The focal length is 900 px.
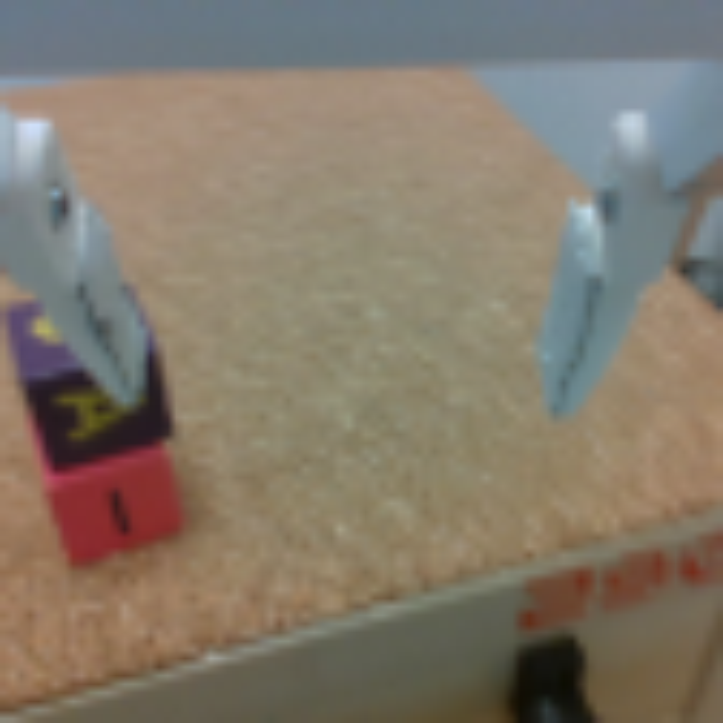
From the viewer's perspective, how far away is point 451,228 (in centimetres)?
40.8

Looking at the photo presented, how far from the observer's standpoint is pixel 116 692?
0.807 ft

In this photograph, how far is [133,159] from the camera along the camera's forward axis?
46.3 centimetres

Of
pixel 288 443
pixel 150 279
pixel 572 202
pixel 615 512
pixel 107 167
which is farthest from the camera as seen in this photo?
pixel 107 167

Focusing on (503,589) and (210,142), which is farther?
(210,142)

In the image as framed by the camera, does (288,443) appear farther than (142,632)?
Yes

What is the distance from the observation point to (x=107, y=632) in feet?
0.833

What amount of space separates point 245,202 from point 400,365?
14.0 centimetres

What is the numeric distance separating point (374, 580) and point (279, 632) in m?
0.031

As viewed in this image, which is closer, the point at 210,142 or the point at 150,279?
the point at 150,279

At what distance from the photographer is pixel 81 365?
0.772 ft

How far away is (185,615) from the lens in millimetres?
257

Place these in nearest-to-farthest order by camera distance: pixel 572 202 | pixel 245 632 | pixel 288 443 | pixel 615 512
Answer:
1. pixel 245 632
2. pixel 615 512
3. pixel 288 443
4. pixel 572 202

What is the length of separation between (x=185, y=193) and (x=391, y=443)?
195 mm

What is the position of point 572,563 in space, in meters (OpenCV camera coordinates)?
(0.062, 0.061, 0.277)

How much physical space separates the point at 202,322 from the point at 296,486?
0.097 metres

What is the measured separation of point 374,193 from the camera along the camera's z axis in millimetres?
434

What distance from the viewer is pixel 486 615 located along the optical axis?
0.279m

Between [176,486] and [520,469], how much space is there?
0.368 ft

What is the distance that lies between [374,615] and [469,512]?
0.045 m

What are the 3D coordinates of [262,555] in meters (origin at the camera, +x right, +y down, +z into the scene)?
(-0.032, 0.058, 0.272)

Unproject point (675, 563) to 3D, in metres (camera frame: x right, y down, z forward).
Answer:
(0.098, 0.065, 0.293)

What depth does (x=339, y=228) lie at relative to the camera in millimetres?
411
